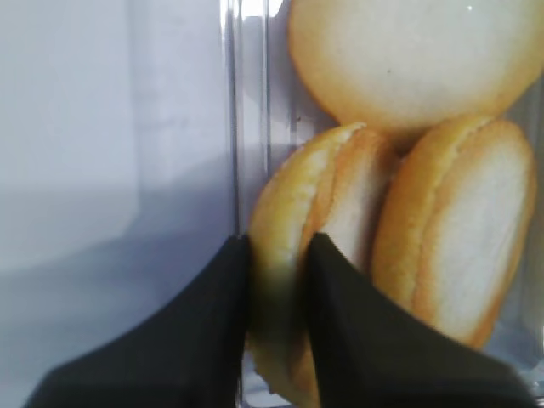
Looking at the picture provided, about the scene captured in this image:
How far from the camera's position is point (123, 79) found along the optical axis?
0.165m

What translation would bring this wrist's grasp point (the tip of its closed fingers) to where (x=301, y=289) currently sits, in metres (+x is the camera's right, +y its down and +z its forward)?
(0.006, -0.001, -0.013)

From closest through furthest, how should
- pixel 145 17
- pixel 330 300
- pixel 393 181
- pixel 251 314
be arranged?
pixel 330 300
pixel 251 314
pixel 393 181
pixel 145 17

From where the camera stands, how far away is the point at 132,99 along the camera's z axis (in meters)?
0.166

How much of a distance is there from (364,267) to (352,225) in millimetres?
15

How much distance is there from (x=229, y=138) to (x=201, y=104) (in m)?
0.017

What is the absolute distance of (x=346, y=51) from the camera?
0.144m

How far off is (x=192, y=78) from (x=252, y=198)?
0.181 feet

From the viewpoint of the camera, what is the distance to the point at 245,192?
0.178m

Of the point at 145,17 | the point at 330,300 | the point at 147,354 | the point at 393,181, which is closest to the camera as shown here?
the point at 147,354

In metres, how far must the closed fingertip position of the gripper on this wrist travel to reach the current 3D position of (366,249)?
0.033

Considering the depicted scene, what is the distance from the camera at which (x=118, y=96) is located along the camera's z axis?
16.5 centimetres

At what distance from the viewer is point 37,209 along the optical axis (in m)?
0.169

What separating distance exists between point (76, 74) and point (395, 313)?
14.6 centimetres

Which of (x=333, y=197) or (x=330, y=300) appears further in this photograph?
(x=333, y=197)

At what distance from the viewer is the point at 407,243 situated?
120 mm

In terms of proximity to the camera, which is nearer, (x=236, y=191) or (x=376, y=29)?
(x=376, y=29)

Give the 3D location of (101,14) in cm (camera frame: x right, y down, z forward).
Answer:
(-6.5, -6.5, 16.0)

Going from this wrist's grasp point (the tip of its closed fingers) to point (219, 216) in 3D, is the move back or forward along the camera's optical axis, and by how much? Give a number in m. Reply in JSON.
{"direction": "forward", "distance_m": 0.057}

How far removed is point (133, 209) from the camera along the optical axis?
0.174 meters

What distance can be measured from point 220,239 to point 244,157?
3.7 centimetres

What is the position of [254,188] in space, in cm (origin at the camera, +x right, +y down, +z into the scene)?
(-0.8, 0.2, 17.8)

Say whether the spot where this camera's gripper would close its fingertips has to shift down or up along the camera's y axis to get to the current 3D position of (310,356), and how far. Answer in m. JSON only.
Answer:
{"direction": "down", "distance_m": 0.019}

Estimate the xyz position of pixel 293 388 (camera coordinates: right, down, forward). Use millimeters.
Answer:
(6, 55, 114)

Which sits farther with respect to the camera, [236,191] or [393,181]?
[236,191]

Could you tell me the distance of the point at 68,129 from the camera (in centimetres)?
16.5

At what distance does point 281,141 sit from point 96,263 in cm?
9.3
